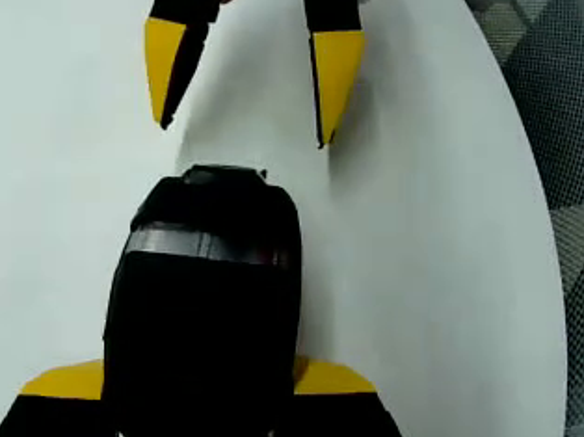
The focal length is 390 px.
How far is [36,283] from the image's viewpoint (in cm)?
15.5

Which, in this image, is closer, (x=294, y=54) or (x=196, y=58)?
(x=196, y=58)

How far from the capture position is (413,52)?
0.829ft

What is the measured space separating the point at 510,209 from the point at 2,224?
0.280 m

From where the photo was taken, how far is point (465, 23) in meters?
0.281

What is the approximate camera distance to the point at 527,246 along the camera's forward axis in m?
0.196

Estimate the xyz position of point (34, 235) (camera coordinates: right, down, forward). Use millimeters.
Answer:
(-126, 11, 165)

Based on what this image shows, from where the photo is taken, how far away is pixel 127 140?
195mm

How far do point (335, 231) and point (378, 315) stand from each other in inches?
1.75

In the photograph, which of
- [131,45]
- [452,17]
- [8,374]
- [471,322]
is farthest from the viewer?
[452,17]

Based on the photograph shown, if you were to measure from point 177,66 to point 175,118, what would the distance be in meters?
0.047

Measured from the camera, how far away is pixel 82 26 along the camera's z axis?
23.6 cm

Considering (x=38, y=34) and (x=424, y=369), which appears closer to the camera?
(x=424, y=369)

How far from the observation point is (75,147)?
0.189 m

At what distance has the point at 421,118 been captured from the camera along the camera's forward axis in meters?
0.225

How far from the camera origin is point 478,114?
0.234 metres

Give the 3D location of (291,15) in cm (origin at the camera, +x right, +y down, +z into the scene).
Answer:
(0.4, -14.4, 25.7)

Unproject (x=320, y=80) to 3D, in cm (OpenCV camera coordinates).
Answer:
(1.3, -5.6, 15.6)

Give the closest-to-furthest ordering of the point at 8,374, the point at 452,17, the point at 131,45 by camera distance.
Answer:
the point at 8,374
the point at 131,45
the point at 452,17

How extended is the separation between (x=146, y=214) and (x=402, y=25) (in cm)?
26.3

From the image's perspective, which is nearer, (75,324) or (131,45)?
(75,324)

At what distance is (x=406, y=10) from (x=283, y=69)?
0.437 ft

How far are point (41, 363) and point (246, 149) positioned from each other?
146 millimetres
